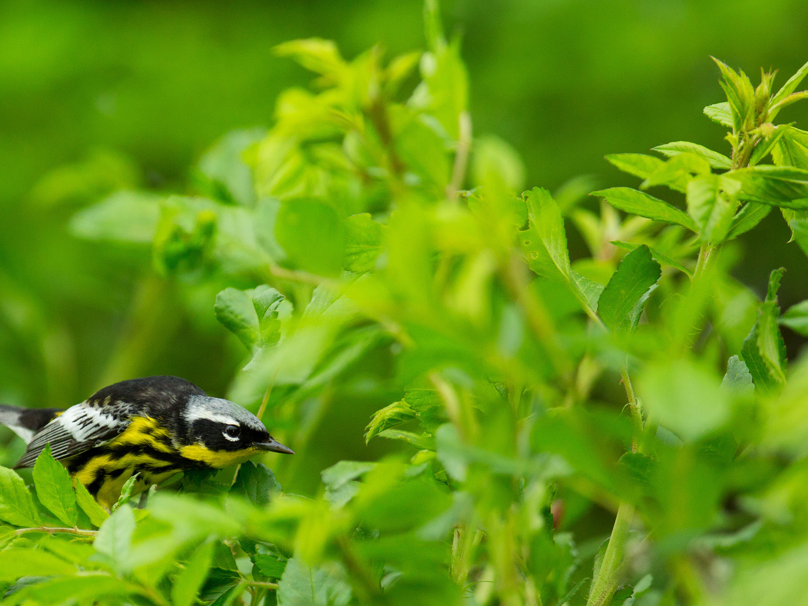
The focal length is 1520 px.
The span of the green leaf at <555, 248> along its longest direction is 0.04 m.
